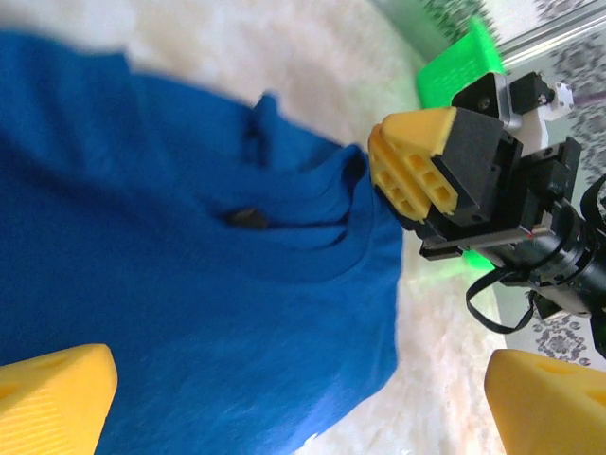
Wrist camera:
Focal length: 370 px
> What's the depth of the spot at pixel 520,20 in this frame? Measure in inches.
Somewhere near 24.6 inches.
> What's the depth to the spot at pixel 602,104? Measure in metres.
Roughly 0.619 metres from the viewpoint.
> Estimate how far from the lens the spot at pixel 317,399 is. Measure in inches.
It's 6.5 inches away.
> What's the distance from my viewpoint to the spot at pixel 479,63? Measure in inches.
Roughly 18.3 inches from the viewpoint.
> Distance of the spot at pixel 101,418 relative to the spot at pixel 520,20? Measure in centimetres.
79.4 centimetres
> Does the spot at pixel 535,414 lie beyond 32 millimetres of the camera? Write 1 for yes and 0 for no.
1
